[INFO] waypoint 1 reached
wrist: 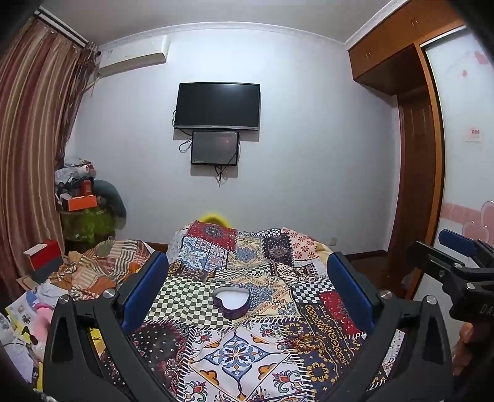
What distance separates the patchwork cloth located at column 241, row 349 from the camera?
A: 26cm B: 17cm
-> A: 26cm
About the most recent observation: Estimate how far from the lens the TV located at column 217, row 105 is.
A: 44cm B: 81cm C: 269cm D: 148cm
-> D: 148cm
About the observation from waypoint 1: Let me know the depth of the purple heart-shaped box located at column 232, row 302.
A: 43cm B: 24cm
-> A: 43cm
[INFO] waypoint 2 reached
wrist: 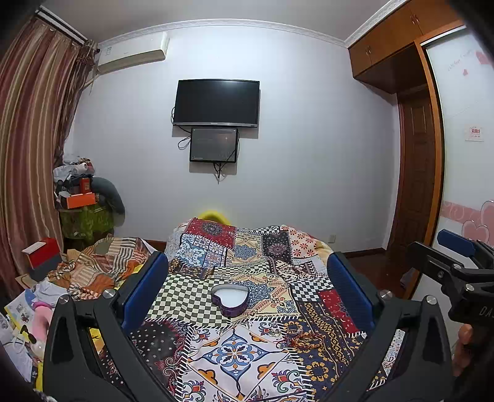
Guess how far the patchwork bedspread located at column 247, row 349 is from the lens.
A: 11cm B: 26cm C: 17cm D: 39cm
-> B: 26cm
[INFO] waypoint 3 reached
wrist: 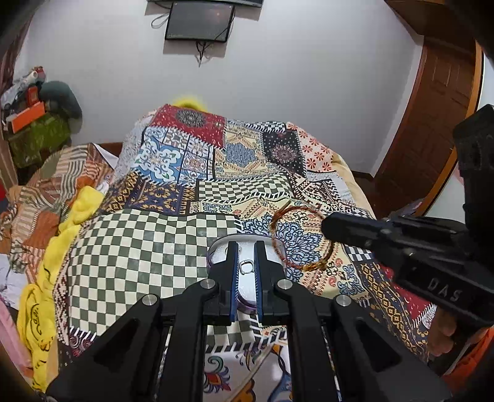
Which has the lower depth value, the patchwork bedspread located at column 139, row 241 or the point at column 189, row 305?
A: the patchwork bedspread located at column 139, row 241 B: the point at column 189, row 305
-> B: the point at column 189, row 305
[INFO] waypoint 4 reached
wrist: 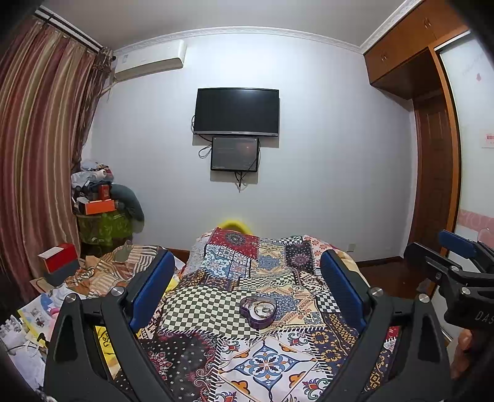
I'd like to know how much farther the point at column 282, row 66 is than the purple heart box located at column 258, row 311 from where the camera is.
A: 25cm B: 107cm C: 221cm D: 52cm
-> B: 107cm
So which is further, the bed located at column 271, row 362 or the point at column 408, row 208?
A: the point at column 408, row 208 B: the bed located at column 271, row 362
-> A: the point at column 408, row 208
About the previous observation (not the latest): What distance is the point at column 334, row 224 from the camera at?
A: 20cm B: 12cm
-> B: 12cm
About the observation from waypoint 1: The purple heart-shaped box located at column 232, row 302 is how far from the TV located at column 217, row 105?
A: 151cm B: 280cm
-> A: 151cm
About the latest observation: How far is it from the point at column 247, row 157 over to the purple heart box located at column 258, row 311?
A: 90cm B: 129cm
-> B: 129cm
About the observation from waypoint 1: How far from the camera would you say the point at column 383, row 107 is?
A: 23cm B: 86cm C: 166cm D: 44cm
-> C: 166cm
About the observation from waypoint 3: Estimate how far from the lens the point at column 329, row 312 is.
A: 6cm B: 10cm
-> A: 6cm
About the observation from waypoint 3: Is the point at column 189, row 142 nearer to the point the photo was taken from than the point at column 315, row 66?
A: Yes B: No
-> A: Yes
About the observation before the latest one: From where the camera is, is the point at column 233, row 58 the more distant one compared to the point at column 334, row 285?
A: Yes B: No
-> A: Yes
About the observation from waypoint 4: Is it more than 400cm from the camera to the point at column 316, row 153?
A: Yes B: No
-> B: No
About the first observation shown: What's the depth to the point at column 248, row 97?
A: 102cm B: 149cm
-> B: 149cm
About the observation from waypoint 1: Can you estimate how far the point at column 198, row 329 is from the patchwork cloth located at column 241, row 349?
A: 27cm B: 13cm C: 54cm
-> B: 13cm
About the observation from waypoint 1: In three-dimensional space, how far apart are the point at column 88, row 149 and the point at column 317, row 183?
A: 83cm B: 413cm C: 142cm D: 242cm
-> D: 242cm
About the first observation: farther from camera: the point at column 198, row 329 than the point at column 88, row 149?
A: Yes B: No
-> B: No
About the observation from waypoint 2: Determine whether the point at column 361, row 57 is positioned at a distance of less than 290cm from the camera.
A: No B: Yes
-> B: Yes
